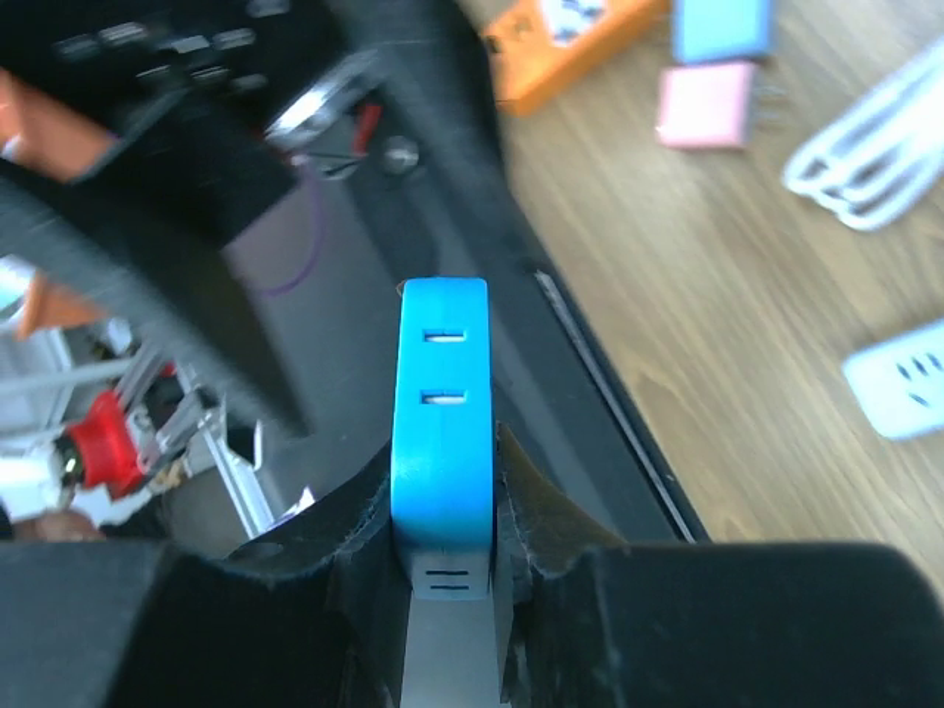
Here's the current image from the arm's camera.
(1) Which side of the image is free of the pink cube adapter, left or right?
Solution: left
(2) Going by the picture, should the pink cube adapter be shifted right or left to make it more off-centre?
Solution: right
